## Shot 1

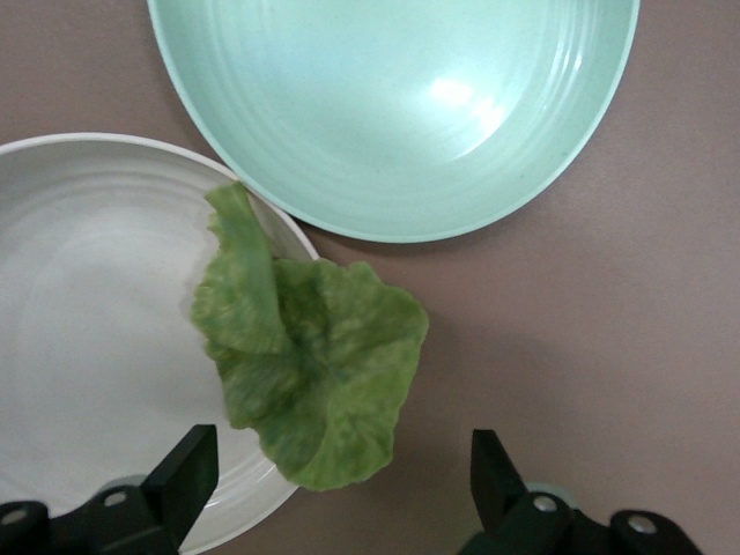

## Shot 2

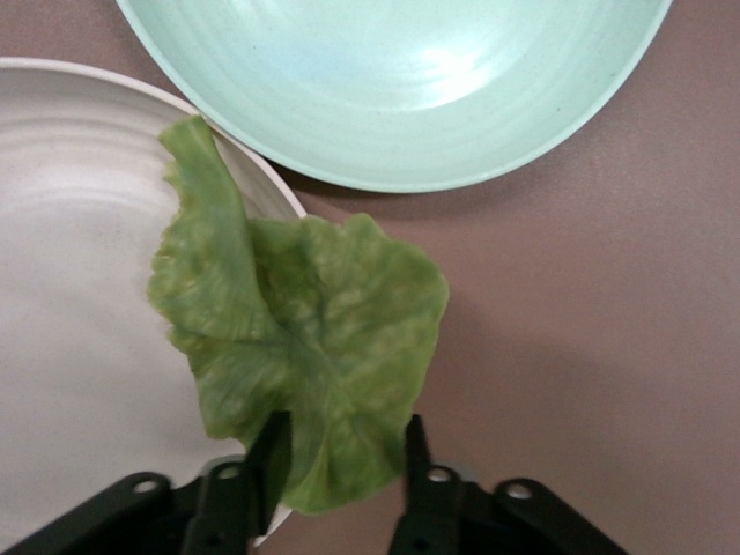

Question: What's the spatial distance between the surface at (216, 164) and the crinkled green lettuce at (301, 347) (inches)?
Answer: About 3 inches.

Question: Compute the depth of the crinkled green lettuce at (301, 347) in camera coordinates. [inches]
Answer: About 6 inches.

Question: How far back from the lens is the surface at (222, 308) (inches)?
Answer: About 6 inches.

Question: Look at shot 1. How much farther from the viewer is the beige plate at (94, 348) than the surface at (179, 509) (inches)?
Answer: About 3 inches.

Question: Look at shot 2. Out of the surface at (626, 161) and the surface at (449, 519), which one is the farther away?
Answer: The surface at (626, 161).

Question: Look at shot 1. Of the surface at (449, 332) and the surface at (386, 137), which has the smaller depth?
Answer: The surface at (386, 137).

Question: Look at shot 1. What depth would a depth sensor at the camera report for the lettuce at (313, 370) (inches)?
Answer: About 8 inches.

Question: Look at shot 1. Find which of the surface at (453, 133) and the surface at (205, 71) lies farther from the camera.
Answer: The surface at (453, 133).

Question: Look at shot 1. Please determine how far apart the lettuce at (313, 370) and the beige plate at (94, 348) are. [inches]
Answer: About 4 inches.

